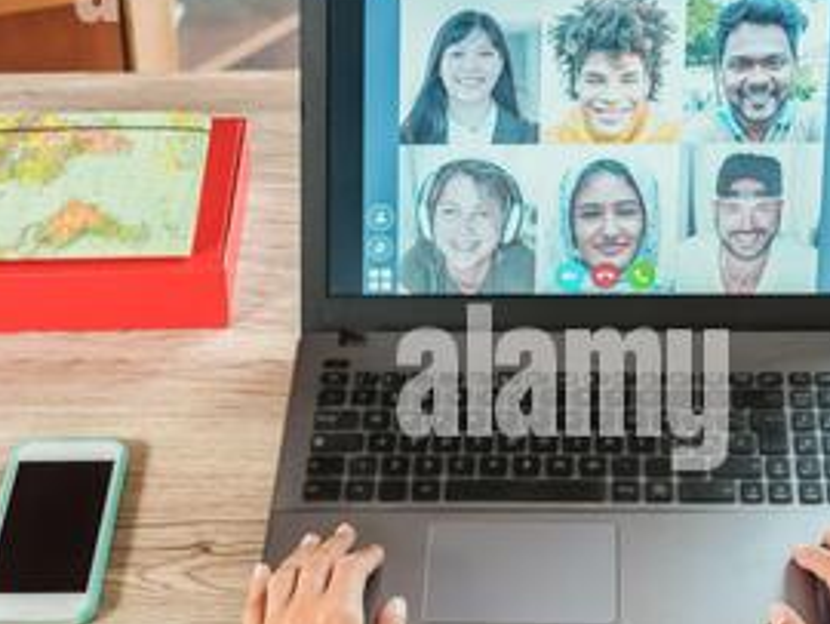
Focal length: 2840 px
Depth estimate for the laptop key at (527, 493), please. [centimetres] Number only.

167.1

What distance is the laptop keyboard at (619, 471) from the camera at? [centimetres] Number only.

168.0

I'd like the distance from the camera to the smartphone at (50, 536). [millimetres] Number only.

1660

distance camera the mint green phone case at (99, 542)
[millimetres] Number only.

1658

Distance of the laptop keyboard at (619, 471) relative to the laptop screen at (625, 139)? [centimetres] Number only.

20.5

